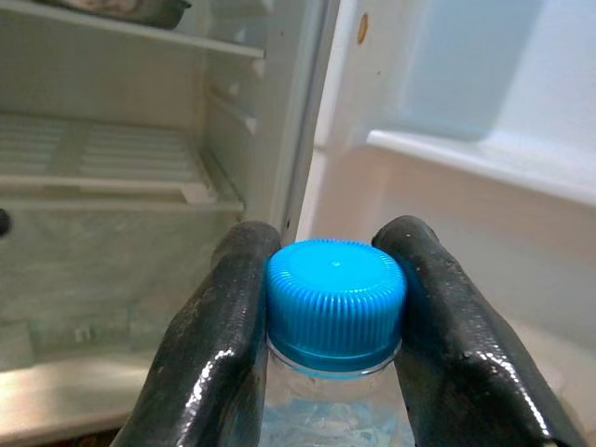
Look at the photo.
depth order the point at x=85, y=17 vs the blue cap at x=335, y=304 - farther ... point at x=85, y=17
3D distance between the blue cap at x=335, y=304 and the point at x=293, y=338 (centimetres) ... 1.1
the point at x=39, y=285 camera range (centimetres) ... 40.7
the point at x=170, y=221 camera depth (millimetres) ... 423
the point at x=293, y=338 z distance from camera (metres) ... 0.069
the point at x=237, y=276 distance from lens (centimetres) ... 7.1
